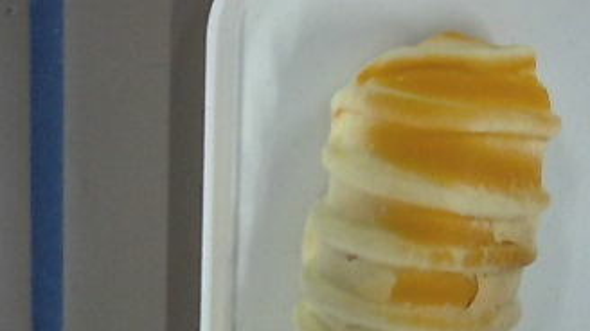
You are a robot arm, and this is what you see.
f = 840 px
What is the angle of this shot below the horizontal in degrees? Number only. 75
